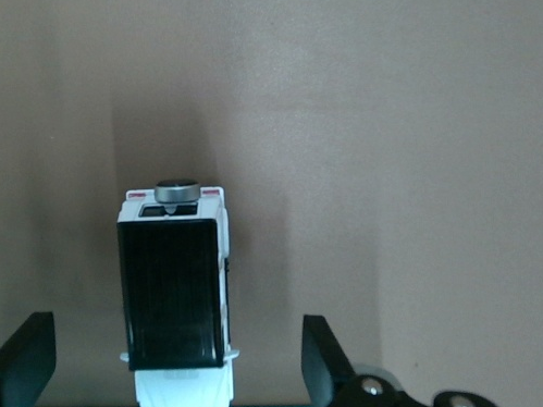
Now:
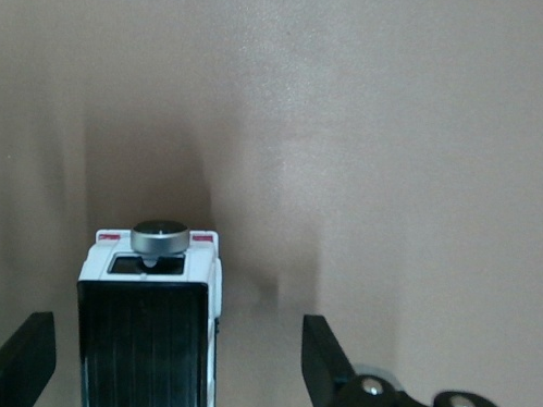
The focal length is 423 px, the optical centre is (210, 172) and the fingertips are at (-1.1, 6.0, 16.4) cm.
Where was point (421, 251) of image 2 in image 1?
[394, 198]
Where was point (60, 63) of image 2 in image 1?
[89, 59]
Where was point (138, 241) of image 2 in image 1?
[160, 193]
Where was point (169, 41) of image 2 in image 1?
[175, 36]
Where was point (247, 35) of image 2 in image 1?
[238, 27]
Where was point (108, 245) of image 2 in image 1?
[136, 200]
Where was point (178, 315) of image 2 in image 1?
[194, 244]
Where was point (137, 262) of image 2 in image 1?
[161, 210]
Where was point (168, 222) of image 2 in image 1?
[182, 179]
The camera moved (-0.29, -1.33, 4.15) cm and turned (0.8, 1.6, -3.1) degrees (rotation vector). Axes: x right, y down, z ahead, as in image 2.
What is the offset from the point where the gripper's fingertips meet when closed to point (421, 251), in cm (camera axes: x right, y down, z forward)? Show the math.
Same point in image 1: (394, 198)
Lens distortion: small
Corrected for the turn = (394, 198) rotated by (-0.8, -1.6, 3.1) degrees = (379, 213)
Disparity in x = 379 − 421 = -42 px
Pixels from centre = 379 − 210 = 169 px
Depth = (focal length × move right − pixels from centre × move ahead) ÷ disparity = (423 × (-0.29) − 169 × 4.15) ÷ (-42) = (-122.67 − 701.35) ÷ (-42) = -824.02 ÷ (-42) = 19.6 cm
Right of the camera = (x − centre x) × depth ÷ focal length = (421 − 210) × 19.6 ÷ 423 = 9.8 cm
Down from the camera = (y − centre y) × depth ÷ focal length = (251 − 172) × 19.6 ÷ 423 = 3.7 cm
From the fingertips = (right, down, depth) − fingertips = (9.8, 3.7, 19.6) − (-1.1, 6.0, 16.4) = (10.9, -2.3, 3.2) cm
Between the fingers? no
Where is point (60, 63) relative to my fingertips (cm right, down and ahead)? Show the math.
Same point in image 1: (89, 59)
Lens distortion: small
Corrected for the turn = (89, 59) rotated by (-0.8, -1.6, 3.1) degrees = (83, 58)
Disparity in x = 83 − 60 = 23 px
Pixels from centre = 83 − 210 = -127 px
Depth = (focal length × move right − pixels from centre × move ahead) ÷ disparity = (423 × (-0.29) − (-127) × 4.15) ÷ 23 = (-122.67 − (-527.05)) ÷ 23 = 404.38 ÷ 23 = 17.6 cm
Right of the camera = (x − centre x) × depth ÷ focal length = (60 − 210) × 17.6 ÷ 423 = -6.2 cm
Down from the camera = (y − centre y) × depth ÷ focal length = (63 − 172) × 17.6 ÷ 423 = -4.5 cm
From the fingertips = (right, down, depth) − fingertips = (-6.2, -4.5, 17.6) − (-1.1, 6.0, 16.4) = (-5.1, -10.5, 1.2) cm
Between the fingers? no
